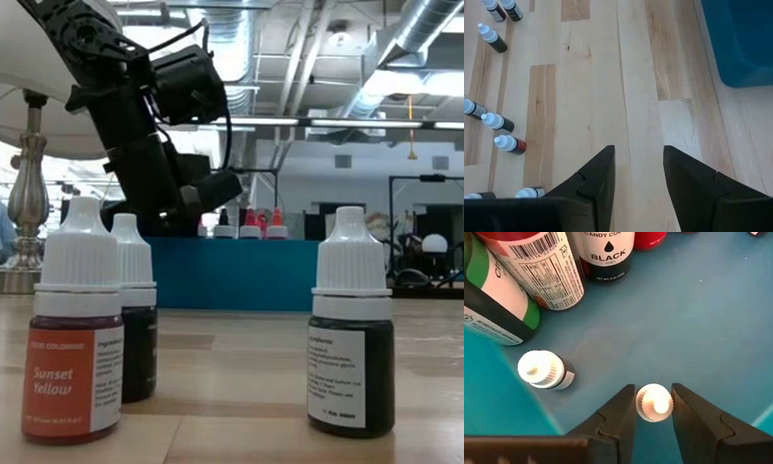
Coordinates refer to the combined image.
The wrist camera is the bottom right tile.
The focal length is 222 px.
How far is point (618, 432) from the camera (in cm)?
6.2
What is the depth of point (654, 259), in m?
0.152
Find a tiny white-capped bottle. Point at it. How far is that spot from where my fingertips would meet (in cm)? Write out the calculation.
Where the fingertips would meet: pixel (654, 395), depth ~ 11.0 cm
Tiny white-capped bottle: pixel (654, 403), depth ~ 9.2 cm
Ahead = object depth - fingertip depth = 9.2 - 11.0 = -1.8 cm
Right of the fingertips ~ -0.2 cm
Down from the fingertips ~ 0.0 cm
Total distance = sqrt(ahead**2 + right**2 + down**2) = sqrt((-1.8)**2 + (-0.2)**2 + 0.0**2) = 1.8 cm
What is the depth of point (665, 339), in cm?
14.4
